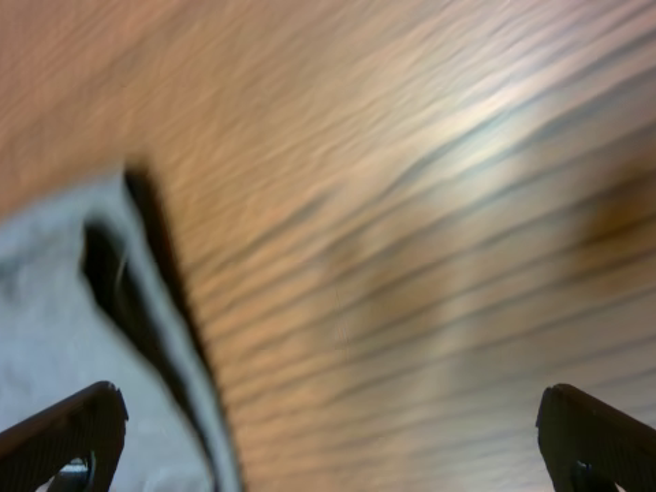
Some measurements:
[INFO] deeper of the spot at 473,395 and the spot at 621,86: the spot at 473,395
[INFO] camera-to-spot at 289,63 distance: 154 millimeters
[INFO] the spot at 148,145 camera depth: 189 millimeters
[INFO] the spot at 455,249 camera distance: 142 millimeters
